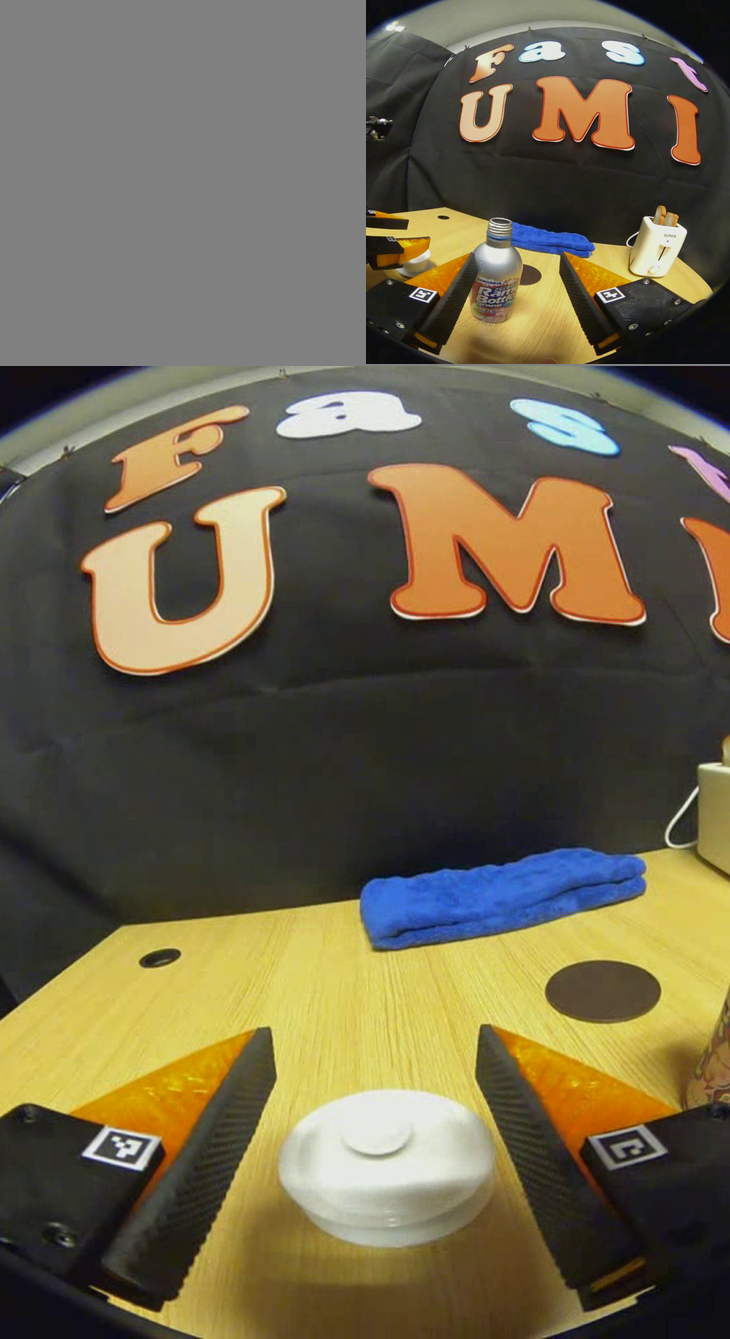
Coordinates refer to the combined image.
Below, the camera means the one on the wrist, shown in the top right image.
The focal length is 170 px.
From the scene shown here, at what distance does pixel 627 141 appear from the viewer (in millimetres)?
484

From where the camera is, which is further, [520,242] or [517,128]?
[517,128]

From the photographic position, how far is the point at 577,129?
20.24 inches

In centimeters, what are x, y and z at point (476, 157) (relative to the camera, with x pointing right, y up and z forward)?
(-29.5, 12.0, 63.1)

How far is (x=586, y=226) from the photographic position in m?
0.543

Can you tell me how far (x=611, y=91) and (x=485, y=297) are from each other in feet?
2.324

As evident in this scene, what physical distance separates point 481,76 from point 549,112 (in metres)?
0.497

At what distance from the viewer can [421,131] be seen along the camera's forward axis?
2.389 feet

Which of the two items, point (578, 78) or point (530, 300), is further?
point (578, 78)

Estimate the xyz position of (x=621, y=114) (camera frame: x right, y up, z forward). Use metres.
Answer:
(0.267, 0.262, 0.483)

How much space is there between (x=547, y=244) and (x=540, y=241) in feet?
0.075

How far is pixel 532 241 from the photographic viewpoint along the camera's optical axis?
17.40 inches

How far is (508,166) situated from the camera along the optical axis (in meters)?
0.590

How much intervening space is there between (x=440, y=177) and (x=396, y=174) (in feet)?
1.089

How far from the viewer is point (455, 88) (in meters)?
0.679

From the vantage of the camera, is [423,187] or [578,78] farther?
[423,187]

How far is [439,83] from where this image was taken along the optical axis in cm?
72.0
